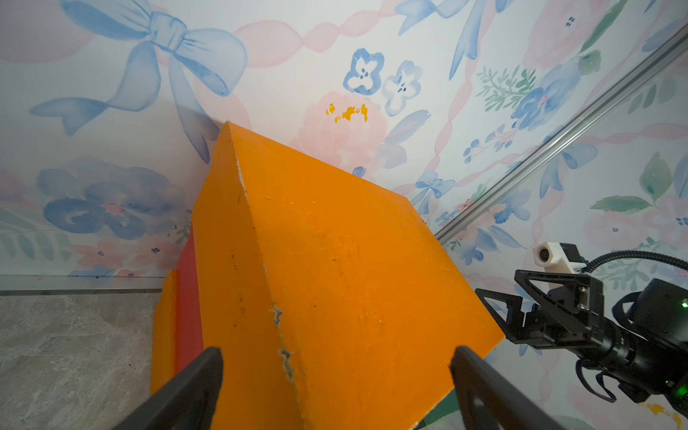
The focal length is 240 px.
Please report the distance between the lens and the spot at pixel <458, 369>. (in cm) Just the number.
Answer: 8.9
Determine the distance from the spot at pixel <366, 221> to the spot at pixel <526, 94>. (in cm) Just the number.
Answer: 44.2
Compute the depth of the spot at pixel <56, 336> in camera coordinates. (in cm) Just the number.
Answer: 31.6
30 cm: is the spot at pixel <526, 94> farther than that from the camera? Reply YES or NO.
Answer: YES
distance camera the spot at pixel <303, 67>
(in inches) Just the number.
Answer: 11.6
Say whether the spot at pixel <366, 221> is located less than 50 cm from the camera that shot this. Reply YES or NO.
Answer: YES
